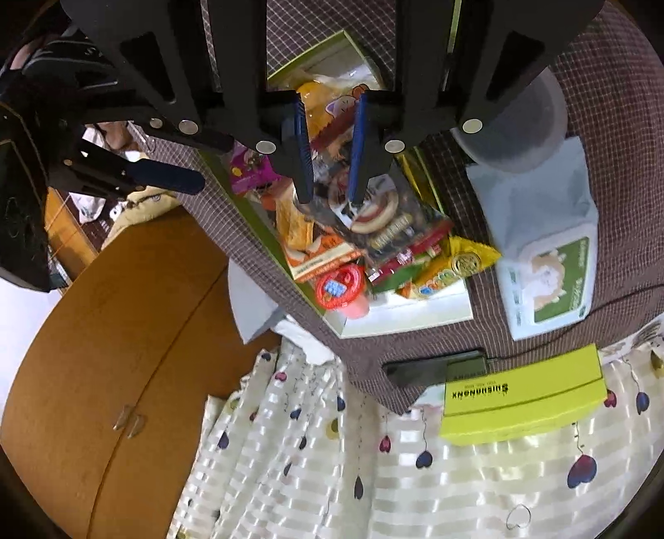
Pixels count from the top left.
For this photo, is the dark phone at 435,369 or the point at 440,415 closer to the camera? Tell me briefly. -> Closer: the dark phone at 435,369
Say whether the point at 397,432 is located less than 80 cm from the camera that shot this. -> Yes
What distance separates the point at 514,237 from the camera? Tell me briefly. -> 12.5 cm or so.
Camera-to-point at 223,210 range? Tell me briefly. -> About 24.7 cm from the camera.
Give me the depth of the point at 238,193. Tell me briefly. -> Depth: 18.3 cm.
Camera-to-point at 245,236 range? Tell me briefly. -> Roughly 25.5 cm from the viewpoint.
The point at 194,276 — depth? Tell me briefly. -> I'd estimate 84.1 cm.
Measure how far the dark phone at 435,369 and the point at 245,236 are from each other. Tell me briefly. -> About 31.6 cm, straight-line.
